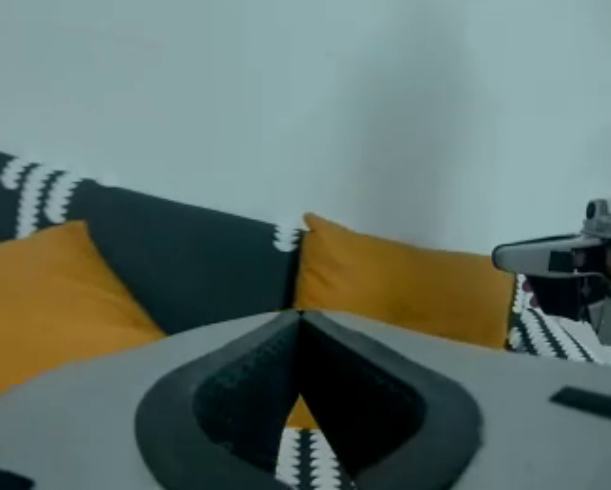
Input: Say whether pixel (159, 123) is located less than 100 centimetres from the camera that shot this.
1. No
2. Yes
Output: 2
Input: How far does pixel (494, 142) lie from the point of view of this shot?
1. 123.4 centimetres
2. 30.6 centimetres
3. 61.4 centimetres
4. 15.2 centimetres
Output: 3
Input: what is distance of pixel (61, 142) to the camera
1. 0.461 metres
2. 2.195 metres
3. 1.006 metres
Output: 1
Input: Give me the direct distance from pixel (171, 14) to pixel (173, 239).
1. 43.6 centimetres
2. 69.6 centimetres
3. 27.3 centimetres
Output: 1
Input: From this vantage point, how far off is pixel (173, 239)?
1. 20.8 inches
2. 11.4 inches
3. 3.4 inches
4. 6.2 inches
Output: 1
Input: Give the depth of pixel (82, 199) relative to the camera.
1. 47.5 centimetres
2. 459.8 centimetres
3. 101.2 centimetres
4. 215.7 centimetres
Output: 1
